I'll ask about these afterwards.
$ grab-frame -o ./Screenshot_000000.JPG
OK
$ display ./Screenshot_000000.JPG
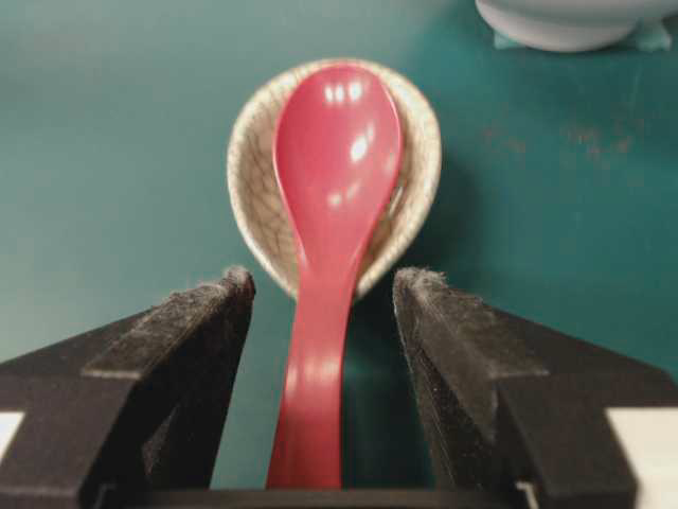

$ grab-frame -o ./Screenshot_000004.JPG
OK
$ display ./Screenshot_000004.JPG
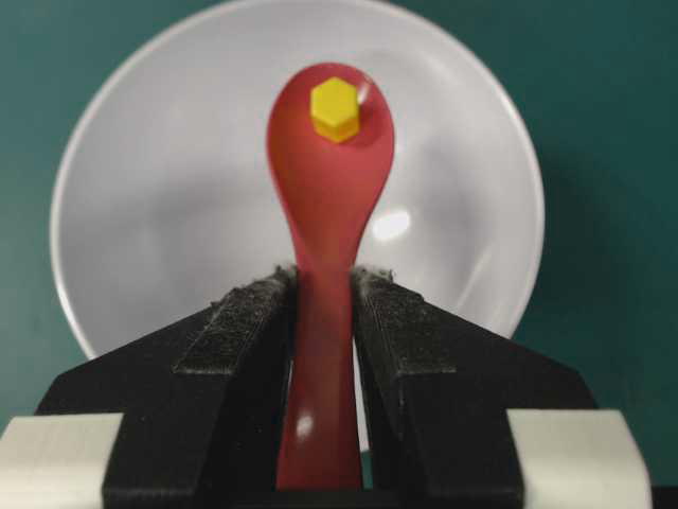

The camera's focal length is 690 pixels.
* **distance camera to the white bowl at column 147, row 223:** 0.25 metres
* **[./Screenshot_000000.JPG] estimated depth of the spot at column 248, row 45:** 0.28 metres
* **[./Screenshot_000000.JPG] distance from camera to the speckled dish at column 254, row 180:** 0.20 metres
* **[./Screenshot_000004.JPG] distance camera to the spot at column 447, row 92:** 0.24 metres
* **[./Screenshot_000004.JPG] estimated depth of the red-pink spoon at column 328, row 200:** 0.17 metres
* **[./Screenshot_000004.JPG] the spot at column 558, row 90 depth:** 0.30 metres
